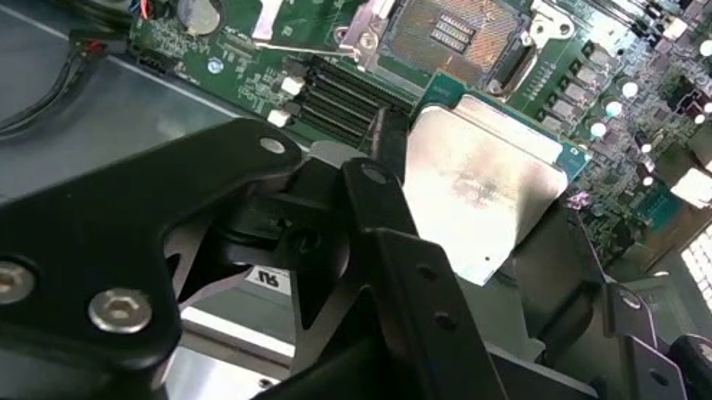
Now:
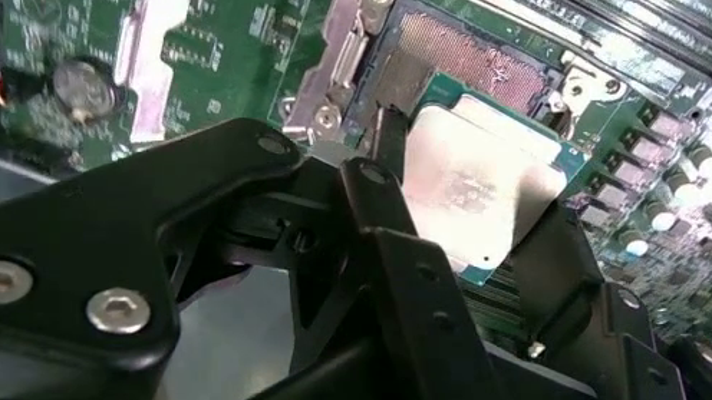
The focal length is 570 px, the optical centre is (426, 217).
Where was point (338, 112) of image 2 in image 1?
[376, 38]
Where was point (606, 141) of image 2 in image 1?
[560, 69]
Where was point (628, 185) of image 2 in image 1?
[574, 102]
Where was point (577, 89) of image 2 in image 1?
[540, 29]
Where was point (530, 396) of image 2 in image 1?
on the gripper
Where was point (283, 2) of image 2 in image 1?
out of view
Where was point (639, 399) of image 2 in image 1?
on the gripper
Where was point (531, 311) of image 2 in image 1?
on the gripper
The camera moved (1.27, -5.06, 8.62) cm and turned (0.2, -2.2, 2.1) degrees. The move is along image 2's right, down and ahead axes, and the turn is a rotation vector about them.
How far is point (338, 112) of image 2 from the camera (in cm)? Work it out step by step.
Match in image 1: (376, 38)
Lens distortion: small
Without the rotation = (376, 38) rotated by (-0.2, 2.2, -2.1) degrees = (392, 42)
Parallax in y = 42 - 112 = -70 px
Pixels from centre = 42 - 217 = -175 px
Depth = (focal length · move down - pixels from centre · move ahead) / parallax = (570 · (-5.06) - (-175) · 8.62) / (-70) = (-2884.2 - (-1508.5)) / (-70) = -1375.7 / (-70) = 19.7 cm
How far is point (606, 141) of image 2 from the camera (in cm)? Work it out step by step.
Match in image 1: (560, 69)
Lens distortion: small
Without the rotation = (560, 69) rotated by (-0.2, 2.2, -2.1) degrees = (578, 64)
Parallax in y = 64 - 141 = -77 px
Pixels from centre = 64 - 217 = -153 px
Depth = (focal length · move down - pixels from centre · move ahead) / parallax = (570 · (-5.06) - (-153) · 8.62) / (-77) = (-2884.2 - (-1318.86)) / (-77) = -1565.34 / (-77) = 20.3 cm
